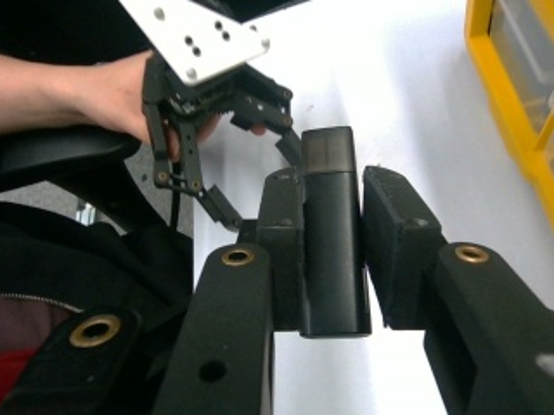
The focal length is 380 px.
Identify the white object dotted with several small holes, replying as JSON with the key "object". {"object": "flat plate"}
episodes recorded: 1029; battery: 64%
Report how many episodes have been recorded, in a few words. 1029 episodes
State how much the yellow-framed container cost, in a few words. Can't tell from the photo.
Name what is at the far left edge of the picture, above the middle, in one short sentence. It is a person's bare forearm.
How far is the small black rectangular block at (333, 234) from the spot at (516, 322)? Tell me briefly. ~0.044 metres
